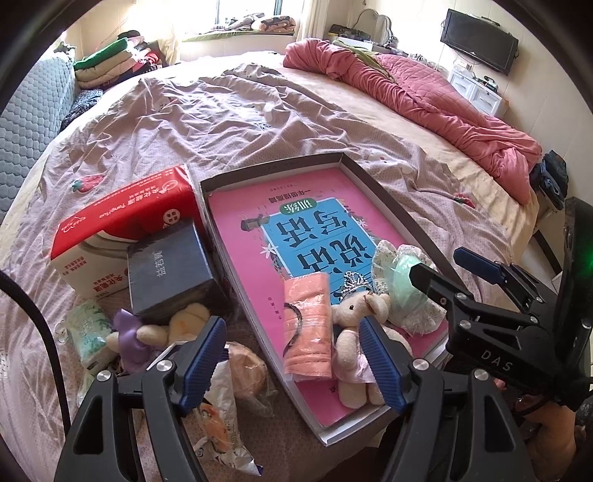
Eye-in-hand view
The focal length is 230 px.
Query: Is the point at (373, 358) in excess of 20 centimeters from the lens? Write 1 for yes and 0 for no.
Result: 0
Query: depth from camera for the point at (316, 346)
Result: approximately 16.6 centimeters
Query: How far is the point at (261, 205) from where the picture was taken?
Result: approximately 28.0 centimeters
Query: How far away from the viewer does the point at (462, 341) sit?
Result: approximately 9.2 centimeters
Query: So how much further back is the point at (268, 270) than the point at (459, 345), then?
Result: approximately 14.0 centimeters
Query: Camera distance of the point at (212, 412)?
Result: approximately 12.0 centimeters
